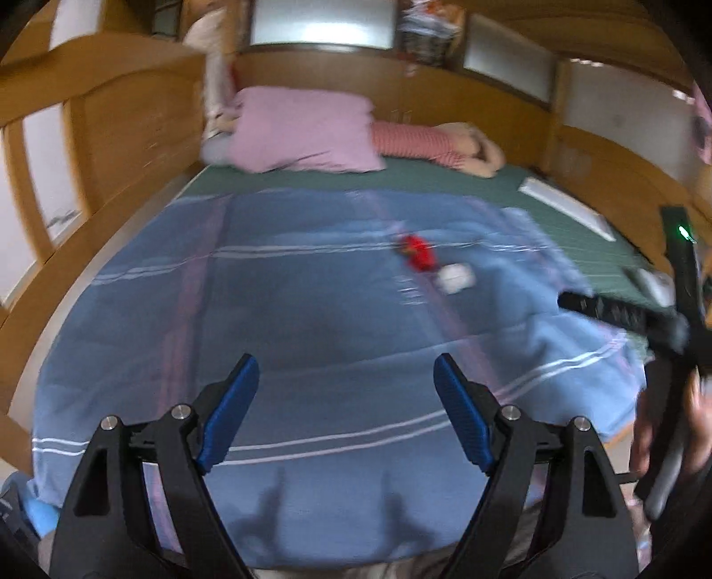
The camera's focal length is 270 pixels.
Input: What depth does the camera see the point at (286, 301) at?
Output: approx. 35.1 centimetres
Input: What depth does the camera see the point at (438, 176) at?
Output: approx. 87.3 centimetres
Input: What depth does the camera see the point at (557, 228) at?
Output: approx. 68.2 centimetres
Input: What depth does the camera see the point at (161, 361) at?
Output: approx. 25.5 centimetres
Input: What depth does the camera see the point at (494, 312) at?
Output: approx. 36.3 centimetres
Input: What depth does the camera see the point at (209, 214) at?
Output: approx. 52.2 centimetres
